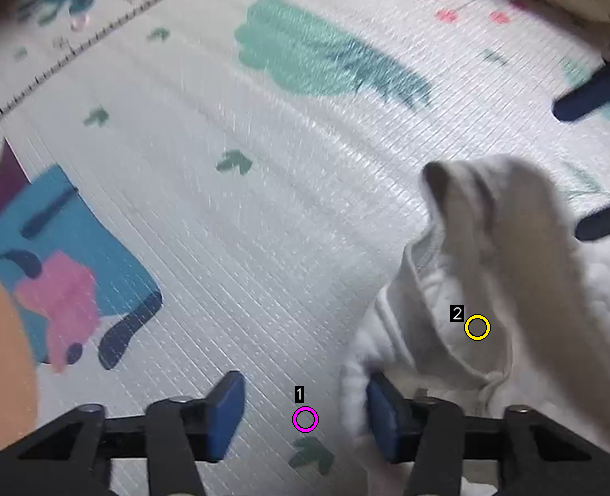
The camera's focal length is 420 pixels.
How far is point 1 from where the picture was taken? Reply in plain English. That's 8.7 inches.
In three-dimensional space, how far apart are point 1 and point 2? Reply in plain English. ~4.2 inches
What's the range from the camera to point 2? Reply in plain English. 7.2 inches from the camera.
